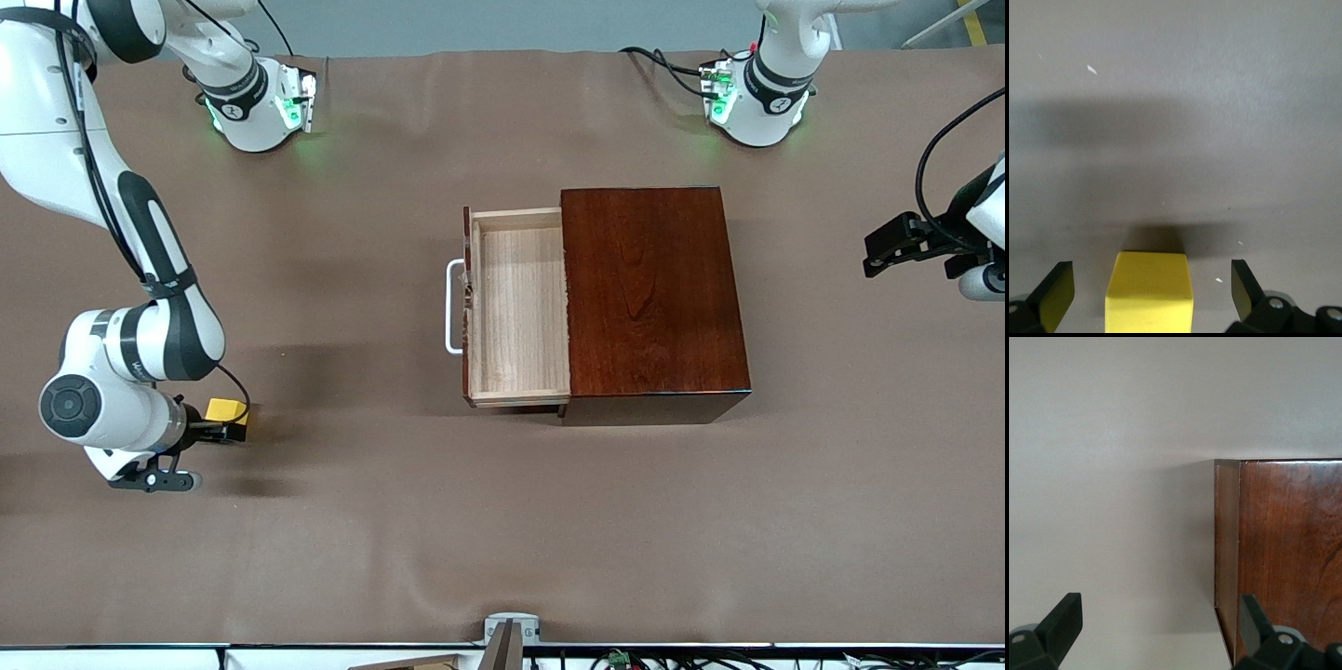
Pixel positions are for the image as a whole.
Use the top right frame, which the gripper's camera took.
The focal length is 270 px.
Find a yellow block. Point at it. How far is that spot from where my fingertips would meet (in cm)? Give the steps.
Where the fingertips would meet: pixel (1152, 265), depth ~ 16.4 cm
Yellow block: pixel (1149, 292), depth ~ 15.2 cm
Ahead = object depth - fingertip depth = 15.2 - 16.4 = -1.2 cm
Right of the fingertips ~ -0.1 cm
Down from the fingertips ~ 1.1 cm
Total distance = sqrt(ahead**2 + right**2 + down**2) = sqrt((-1.2)**2 + (-0.1)**2 + 1.1**2) = 1.6 cm
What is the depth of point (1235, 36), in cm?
16.2
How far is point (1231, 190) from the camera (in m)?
0.183
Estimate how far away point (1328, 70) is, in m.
0.168
